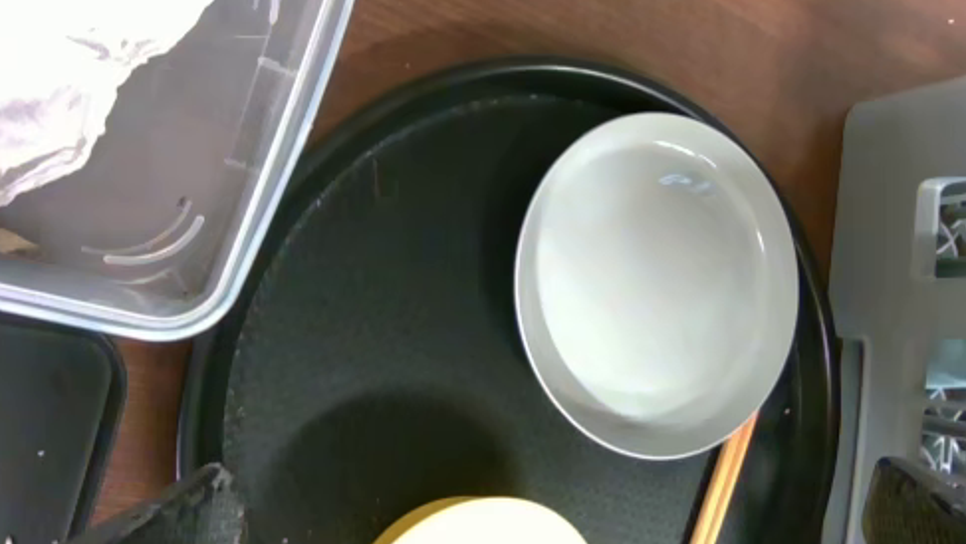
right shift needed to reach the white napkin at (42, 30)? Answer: nope
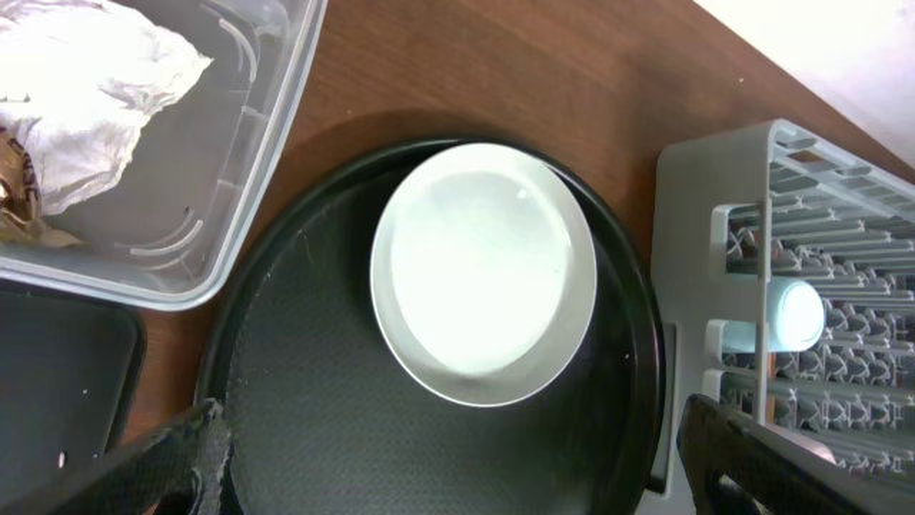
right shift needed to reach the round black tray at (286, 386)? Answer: nope
